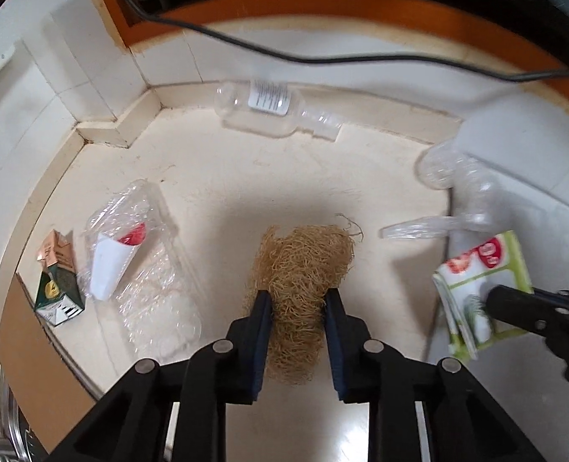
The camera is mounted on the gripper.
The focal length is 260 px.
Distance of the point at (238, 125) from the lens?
27.9 centimetres
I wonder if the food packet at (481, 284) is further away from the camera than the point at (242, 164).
No
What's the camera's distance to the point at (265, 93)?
25.3 centimetres
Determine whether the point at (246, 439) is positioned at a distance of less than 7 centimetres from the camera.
No
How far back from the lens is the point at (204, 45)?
21.9 centimetres
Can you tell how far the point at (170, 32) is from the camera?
20.8 centimetres
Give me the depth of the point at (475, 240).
17.8 centimetres
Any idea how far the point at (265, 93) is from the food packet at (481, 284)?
26.3 centimetres
